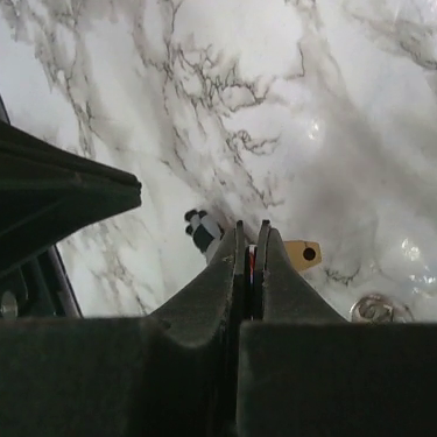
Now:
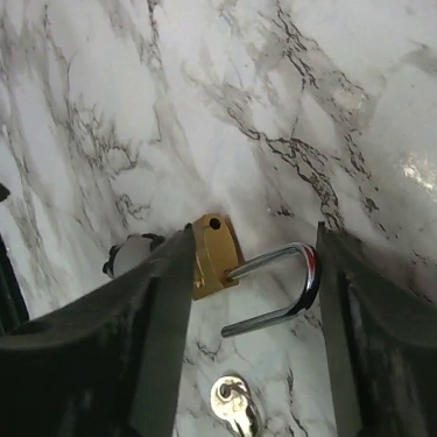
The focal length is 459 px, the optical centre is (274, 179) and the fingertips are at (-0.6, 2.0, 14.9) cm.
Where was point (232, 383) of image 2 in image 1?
[376, 301]
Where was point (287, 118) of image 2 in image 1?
out of view
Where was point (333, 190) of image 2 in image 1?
out of view
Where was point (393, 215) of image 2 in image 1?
out of view
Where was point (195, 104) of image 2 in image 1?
[357, 39]
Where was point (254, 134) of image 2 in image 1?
[432, 64]
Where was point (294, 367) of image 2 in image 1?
out of view
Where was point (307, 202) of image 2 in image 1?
out of view
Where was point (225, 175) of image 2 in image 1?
[389, 104]
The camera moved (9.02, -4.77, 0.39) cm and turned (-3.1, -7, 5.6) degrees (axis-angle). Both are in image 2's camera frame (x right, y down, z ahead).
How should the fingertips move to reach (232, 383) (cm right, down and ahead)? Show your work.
Match in image 1: (376, 301)
Lens distortion: small
Without the rotation = (376, 301) rotated by (3.1, 7, -5.6) degrees = (446, 265)
Shift in x = 446 - 232 = 214 px
Pixels from centre = 446 - 274 = 172 px
Depth = (focal length * move right - pixels from centre * move ahead) / shift = (459 * 9.02 - 172 * 0.39) / 214 = (4140.18 - 67.08) / 214 = 4073.1 / 214 = 19.0 cm
Right of the camera = (x - centre x) * depth / focal length = (232 - 274) * 19.0 / 459 = -1.7 cm
Down from the camera = (y - centre y) * depth / focal length = (383 - 179) * 19.0 / 459 = 8.4 cm
Offset = (right, down, depth) - fingertips = (-1.7, 8.4, 19.0) - (-0.6, 2.0, 14.9) = (-1.1, 6.4, 4.1) cm
Would closing now pinch that exact spot? no
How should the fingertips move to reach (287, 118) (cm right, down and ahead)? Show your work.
Match in image 1: out of view, so can't triangulate
Depth by eye: about 16.1 cm
Right of the camera = (x - centre x) * depth / focal length = (287 - 274) * 16.1 / 459 = 0.5 cm
Down from the camera = (y - centre y) * depth / focal length = (118 - 179) * 16.1 / 459 = -2.1 cm
Offset = (right, down, depth) - fingertips = (0.5, -2.1, 16.1) - (-0.6, 2.0, 14.9) = (1.1, -4.1, 1.2) cm
Would closing now pinch that exact spot? no
